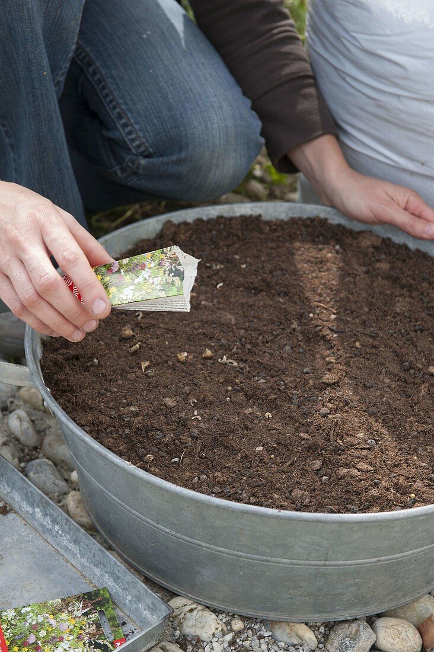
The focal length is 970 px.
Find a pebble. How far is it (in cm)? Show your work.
Position in the image: (195, 619)
Edges: (169, 602), (225, 633)
Span in the image = sqrt((225 - 169)^2 + (633 - 602)^2) = 64 px
Actual span: about 6.0 cm
Distance from the camera = focal length * actual span / span in the image = 970 * 6.0 / 64 = 90.9 cm
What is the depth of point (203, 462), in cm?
88.6
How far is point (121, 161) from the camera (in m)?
1.198
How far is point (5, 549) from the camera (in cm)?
94.4
